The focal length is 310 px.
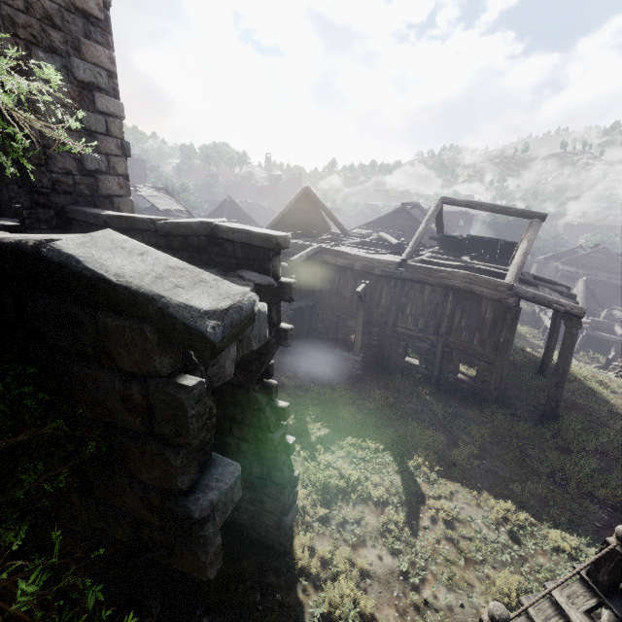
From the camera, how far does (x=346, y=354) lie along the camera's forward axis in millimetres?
17391

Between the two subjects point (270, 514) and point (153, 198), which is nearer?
point (270, 514)

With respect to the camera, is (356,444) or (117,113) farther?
(356,444)

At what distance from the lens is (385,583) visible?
6.89m

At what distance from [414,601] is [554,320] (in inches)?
571

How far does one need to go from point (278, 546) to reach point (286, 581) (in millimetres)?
622

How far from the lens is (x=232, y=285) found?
199cm

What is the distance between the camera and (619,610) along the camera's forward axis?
459 centimetres

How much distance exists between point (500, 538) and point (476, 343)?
745 centimetres

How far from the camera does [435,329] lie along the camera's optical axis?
14391 mm

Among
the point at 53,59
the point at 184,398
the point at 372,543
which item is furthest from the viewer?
the point at 372,543

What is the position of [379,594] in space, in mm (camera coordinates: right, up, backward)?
(1469, -6074, -6668)

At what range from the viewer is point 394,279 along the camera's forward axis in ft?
49.3

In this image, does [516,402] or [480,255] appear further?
[480,255]

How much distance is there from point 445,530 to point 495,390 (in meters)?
7.34

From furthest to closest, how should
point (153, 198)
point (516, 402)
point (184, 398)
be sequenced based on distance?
point (153, 198), point (516, 402), point (184, 398)

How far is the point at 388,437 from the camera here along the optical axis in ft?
36.4

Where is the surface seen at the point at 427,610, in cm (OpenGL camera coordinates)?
(242, -624, -648)

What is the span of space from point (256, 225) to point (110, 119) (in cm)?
3247

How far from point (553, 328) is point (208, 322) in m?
18.9

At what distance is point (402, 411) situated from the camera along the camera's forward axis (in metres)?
12.9

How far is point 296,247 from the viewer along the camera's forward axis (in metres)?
17.7

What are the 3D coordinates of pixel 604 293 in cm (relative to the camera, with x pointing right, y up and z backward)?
(3923, 227, -4150)
